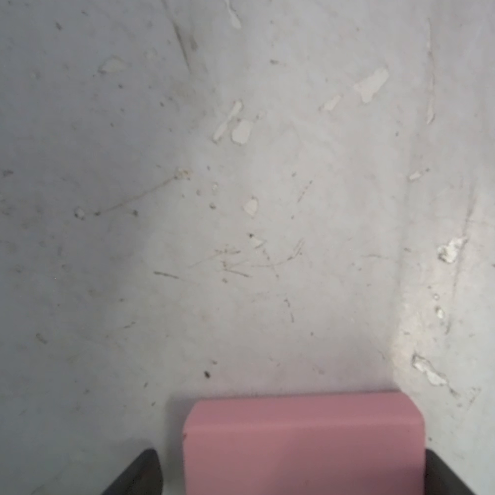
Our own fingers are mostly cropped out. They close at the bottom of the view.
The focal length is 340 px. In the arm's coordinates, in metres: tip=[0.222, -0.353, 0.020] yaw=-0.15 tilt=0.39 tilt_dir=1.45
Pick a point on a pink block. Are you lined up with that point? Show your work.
Pink block: at (313, 464)
Spot straight below the gripper: (287, 472)
Gap right in the image ≈ 0.007 m
Gap up in the image ≈ 0.008 m
Image right, in the arm's axes = (cos(yaw), sin(yaw)) = (cos(-0.15), sin(-0.15)) = (0.989, -0.149)
Image up, in the arm's axes = (-sin(yaw), cos(yaw)) = (0.149, 0.989)
Move = gap right · image right + gap up · image up = 0.007 · (0.989, -0.149) + 0.008 · (0.149, 0.989) = (0.008, 0.007) m
Target = tip + move = (0.222, -0.353) + (0.008, 0.007) = (0.230, -0.346) m
Length of the move = √(0.008² + 0.007²) = 0.011 m
Lined up (within 0.02 m)? 0.011 < 0.02, so yes
